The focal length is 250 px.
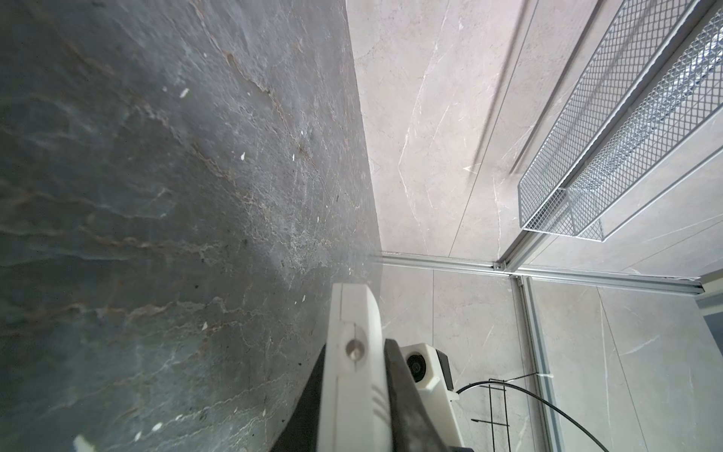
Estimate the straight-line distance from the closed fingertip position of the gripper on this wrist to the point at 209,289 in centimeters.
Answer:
7.6

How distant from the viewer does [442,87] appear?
393mm

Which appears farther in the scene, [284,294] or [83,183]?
[284,294]

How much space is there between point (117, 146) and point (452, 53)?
38.9 centimetres

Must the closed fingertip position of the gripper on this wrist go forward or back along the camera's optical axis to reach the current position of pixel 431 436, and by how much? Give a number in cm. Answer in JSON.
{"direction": "back", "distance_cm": 3.5}

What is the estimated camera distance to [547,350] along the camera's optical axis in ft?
2.434

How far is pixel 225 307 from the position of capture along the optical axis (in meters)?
0.128

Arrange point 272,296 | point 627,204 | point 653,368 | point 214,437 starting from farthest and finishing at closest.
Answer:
1. point 653,368
2. point 627,204
3. point 272,296
4. point 214,437

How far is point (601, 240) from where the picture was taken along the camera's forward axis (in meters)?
0.432

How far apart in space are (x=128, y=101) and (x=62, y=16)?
21 millimetres

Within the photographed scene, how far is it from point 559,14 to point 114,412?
478mm

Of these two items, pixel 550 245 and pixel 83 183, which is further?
pixel 550 245

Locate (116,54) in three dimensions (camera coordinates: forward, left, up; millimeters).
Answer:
(76, 74, 46)

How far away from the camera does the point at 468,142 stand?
47.2 centimetres

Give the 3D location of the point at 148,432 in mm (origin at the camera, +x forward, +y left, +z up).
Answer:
(92, 78, -75)

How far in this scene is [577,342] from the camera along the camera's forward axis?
74.4 centimetres

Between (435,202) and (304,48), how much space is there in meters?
0.500

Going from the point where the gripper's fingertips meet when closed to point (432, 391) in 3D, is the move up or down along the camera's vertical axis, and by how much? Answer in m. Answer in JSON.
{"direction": "down", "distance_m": 0.084}

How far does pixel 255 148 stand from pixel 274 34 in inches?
2.81

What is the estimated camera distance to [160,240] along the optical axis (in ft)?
0.305

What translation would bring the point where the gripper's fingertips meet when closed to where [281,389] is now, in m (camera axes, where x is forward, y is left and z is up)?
(0.098, 0.060, -0.074)

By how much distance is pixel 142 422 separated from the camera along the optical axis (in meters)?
0.090

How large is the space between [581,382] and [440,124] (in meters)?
0.790

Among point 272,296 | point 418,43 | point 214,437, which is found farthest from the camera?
point 418,43

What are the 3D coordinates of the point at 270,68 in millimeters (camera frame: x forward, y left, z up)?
(155, 56, 84)

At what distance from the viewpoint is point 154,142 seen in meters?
0.089

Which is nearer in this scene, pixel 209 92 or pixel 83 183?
pixel 83 183
